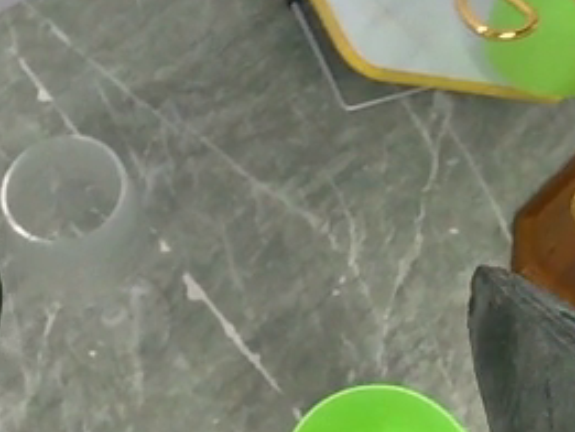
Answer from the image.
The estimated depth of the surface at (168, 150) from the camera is 60.9 cm.
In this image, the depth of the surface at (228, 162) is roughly 60.7 cm.
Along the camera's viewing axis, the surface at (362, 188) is 60.0 cm out.
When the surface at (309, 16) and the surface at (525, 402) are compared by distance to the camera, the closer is the surface at (525, 402).
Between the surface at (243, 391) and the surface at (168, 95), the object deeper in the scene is the surface at (168, 95).
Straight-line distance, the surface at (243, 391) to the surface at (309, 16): 29.9 cm.
